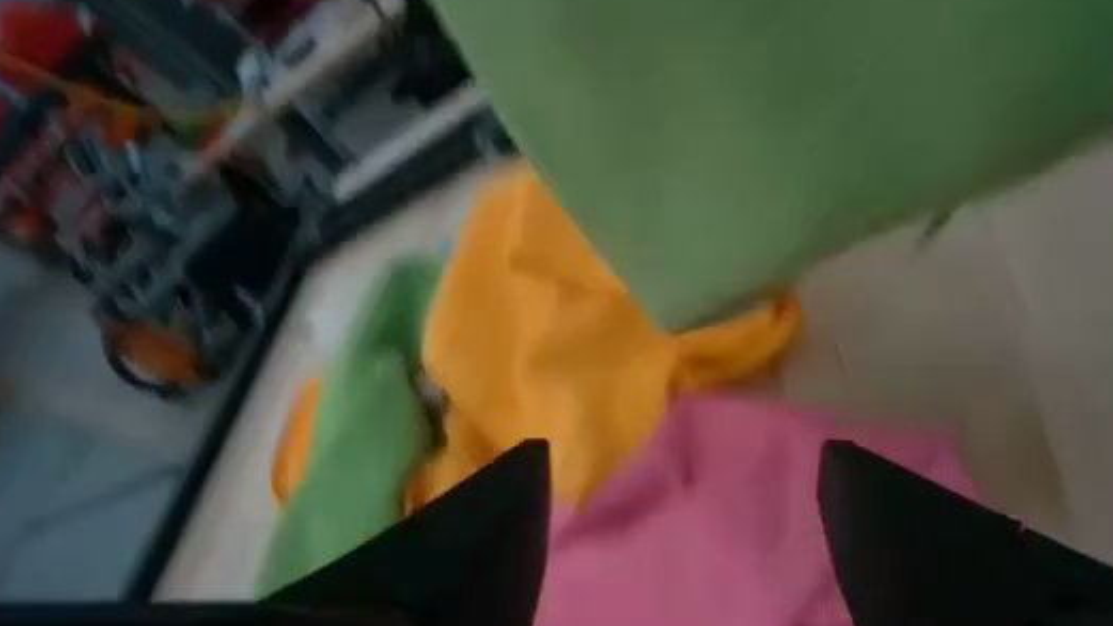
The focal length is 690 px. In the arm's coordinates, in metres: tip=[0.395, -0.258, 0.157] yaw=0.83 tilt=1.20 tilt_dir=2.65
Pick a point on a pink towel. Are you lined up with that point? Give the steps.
Pink towel: pixel (688, 595)
Spot straight below the gripper: below the image
Gap right in the image ≈ -0.077 m
Gap up in the image ≈ 0.057 m
Image right, in the arm's axes = (cos(yaw), sin(yaw)) = (cos(0.83), sin(0.83)) = (0.675, 0.738)
Image up, in the arm's axes = (-sin(yaw), cos(yaw)) = (-0.738, 0.675)
Move = gap right × image right + gap up × image up = -0.077 × (0.675, 0.738) + 0.057 × (-0.738, 0.675) = (-0.094, -0.018) m
Target = tip + move = (0.395, -0.258) + (-0.094, -0.018) = (0.301, -0.276) m
Distance to move = √((-0.094)² + (-0.018)²) = 0.096 m
Lined up (within 0.02 m)? 0.096 ≥ 0.02, so no
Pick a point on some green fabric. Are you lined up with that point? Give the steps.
Green fabric: pixel (370, 430)
Spot straight below the gripper: below the image
Gap right in the image ≈ -0.250 m
Gap up in the image ≈ 0.182 m
Image right, in the arm's axes = (cos(yaw), sin(yaw)) = (cos(0.83), sin(0.83)) = (0.675, 0.738)
Image up, in the arm's axes = (-sin(yaw), cos(yaw)) = (-0.738, 0.675)
Move = gap right × image right + gap up × image up = -0.250 × (0.675, 0.738) + 0.182 × (-0.738, 0.675) = (-0.303, -0.062) m
Target = tip + move = (0.395, -0.258) + (-0.303, -0.062) = (0.092, -0.320) m
Distance to move = √((-0.303)² + (-0.062)²) = 0.309 m
Lined up (within 0.02 m)? 0.309 ≥ 0.02, so no
